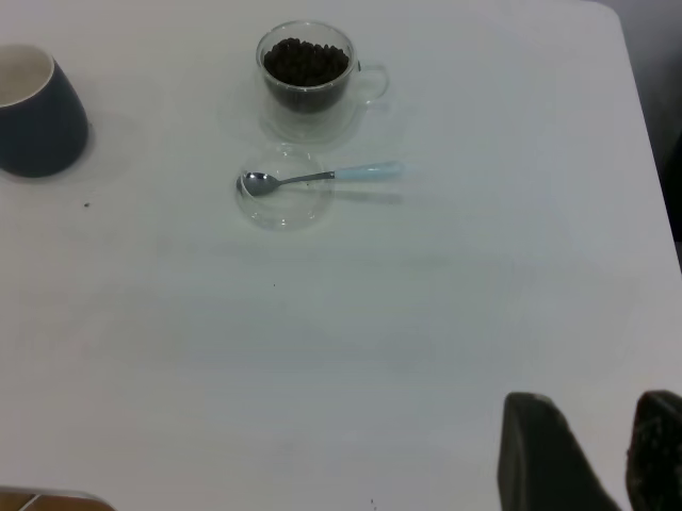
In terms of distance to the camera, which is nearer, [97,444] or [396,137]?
[97,444]

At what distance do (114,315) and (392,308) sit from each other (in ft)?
0.727

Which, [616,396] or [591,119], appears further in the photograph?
[591,119]

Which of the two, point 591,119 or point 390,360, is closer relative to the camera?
point 390,360

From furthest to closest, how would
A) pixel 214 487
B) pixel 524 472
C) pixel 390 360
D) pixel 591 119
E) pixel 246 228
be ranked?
pixel 591 119 > pixel 246 228 > pixel 390 360 > pixel 214 487 > pixel 524 472

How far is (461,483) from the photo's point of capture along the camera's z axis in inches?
18.03

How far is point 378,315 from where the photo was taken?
52.2cm

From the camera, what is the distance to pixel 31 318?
0.513 metres

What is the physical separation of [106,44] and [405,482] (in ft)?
1.710

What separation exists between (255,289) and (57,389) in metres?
0.165

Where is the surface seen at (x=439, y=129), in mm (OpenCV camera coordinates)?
(100, -127, 626)

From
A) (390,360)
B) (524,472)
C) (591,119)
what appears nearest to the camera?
(524,472)

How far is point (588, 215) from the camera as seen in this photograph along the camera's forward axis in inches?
22.75

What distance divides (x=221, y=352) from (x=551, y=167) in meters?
0.345

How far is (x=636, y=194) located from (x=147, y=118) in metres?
0.459

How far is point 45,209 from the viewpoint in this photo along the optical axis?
56.6cm

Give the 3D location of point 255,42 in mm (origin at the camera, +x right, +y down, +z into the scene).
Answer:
(-84, -229, 680)

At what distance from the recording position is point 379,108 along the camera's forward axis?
638 millimetres

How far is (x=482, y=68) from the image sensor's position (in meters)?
0.669

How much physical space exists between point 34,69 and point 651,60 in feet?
2.436

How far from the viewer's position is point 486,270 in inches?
21.51

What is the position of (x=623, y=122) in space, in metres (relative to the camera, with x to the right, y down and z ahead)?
(0.280, -0.135, 0.636)

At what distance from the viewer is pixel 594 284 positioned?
54.1 centimetres
